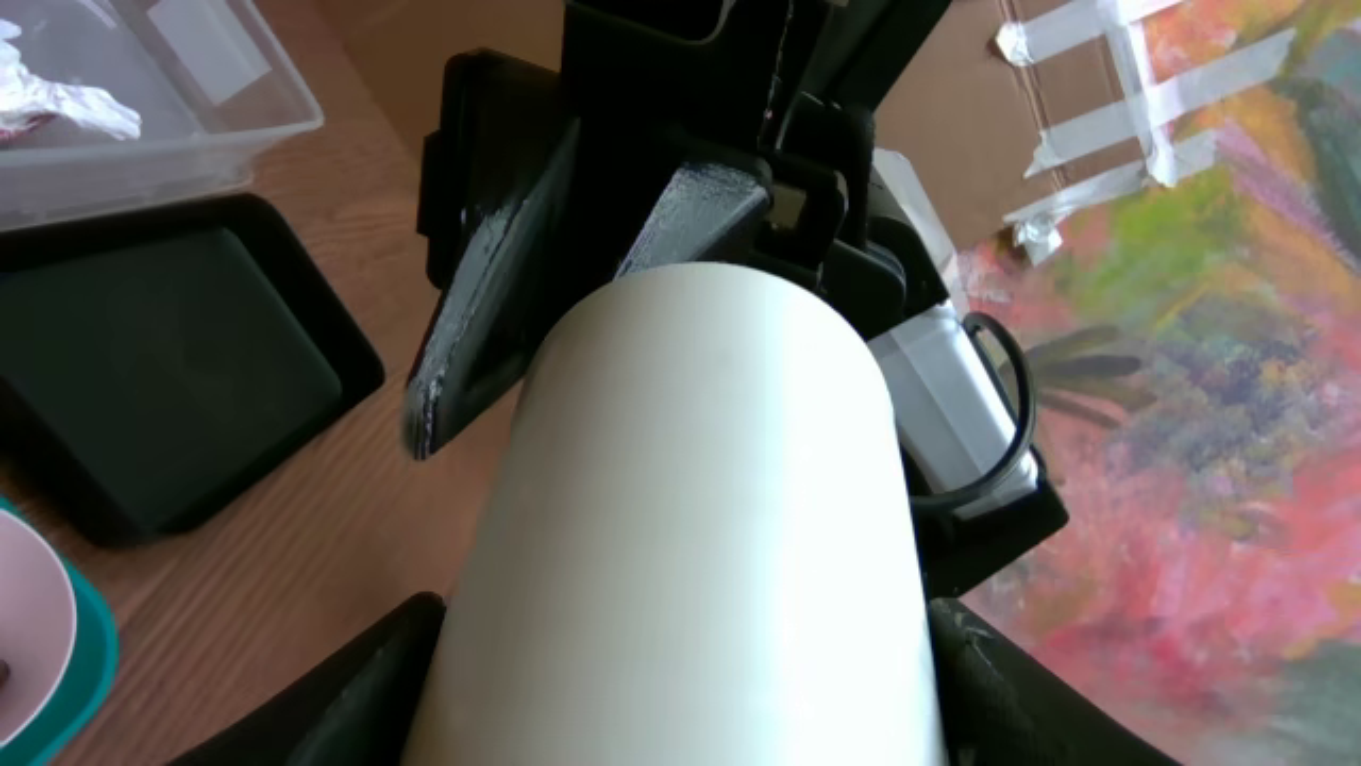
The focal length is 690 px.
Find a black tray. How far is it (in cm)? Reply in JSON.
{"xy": [186, 352], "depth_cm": 48.1}
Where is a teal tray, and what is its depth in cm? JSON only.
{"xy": [81, 690], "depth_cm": 33.8}
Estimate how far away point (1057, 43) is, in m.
0.811
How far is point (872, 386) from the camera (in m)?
0.112
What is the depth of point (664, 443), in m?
0.087
